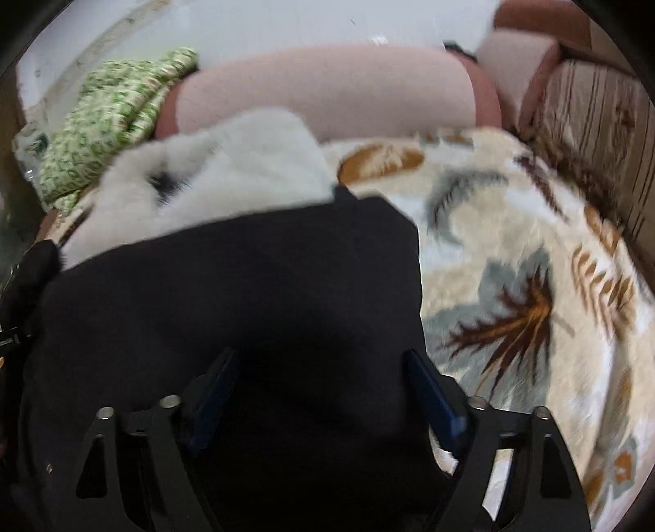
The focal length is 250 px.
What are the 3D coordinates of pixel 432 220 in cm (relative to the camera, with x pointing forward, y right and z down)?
(22.8, 10.9, -6.1)

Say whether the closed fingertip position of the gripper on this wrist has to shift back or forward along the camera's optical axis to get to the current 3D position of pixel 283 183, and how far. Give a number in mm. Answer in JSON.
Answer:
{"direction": "forward", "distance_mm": 57}

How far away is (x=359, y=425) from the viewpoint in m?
0.10

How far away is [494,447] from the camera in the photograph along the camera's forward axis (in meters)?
0.05

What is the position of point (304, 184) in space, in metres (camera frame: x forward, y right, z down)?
(0.193, -0.015, -0.079)

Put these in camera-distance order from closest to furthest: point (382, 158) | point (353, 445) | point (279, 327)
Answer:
point (353, 445), point (279, 327), point (382, 158)

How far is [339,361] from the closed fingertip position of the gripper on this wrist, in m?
0.02

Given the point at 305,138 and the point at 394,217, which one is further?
the point at 305,138

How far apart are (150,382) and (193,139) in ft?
0.95

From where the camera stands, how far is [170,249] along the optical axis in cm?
13.8

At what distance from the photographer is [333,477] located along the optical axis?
0.09 meters

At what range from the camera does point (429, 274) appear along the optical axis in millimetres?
190

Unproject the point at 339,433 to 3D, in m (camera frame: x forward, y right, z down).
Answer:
(0.098, 0.007, 0.068)

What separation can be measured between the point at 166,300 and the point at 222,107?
17.51 inches

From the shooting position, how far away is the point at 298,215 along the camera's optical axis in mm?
146

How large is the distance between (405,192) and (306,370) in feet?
0.76

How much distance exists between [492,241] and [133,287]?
288 millimetres

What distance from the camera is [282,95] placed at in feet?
1.21

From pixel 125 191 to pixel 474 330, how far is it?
0.39 meters

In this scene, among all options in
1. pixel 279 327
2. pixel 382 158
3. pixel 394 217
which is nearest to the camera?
pixel 279 327

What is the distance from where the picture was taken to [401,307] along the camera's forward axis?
0.417ft

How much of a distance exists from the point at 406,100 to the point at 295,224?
0.42 metres

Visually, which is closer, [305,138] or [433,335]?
[433,335]

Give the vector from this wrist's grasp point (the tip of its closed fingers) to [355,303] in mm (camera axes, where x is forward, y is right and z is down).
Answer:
(-7, 14, -26)

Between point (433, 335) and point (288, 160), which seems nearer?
point (433, 335)

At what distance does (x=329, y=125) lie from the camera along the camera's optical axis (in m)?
0.41

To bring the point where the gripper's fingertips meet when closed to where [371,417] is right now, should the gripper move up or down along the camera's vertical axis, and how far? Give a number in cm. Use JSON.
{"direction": "down", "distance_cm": 2.5}
